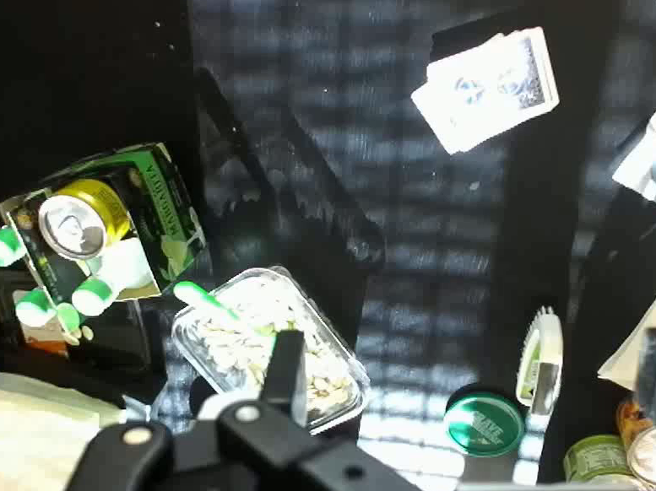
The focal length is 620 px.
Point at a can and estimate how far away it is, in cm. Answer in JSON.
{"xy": [83, 215], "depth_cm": 47.6}
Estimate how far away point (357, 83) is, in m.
0.542
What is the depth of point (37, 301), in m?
0.654
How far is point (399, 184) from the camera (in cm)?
57.9
